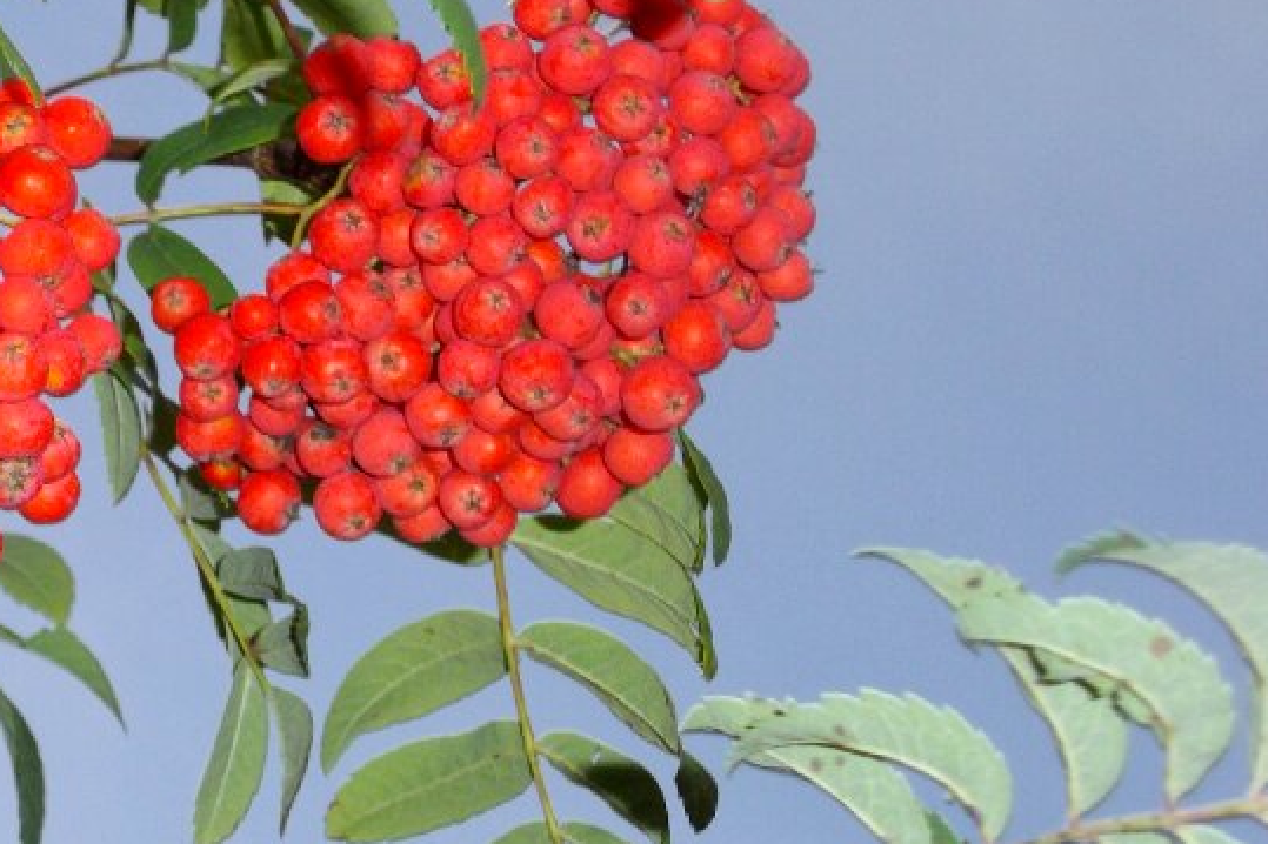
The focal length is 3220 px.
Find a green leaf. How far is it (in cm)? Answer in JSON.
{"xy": [1125, 671], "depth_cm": 35.7}
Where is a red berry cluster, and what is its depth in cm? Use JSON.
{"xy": [511, 255], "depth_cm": 45.6}
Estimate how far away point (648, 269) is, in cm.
45.9
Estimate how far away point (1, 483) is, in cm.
43.4
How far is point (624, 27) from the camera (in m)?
0.479
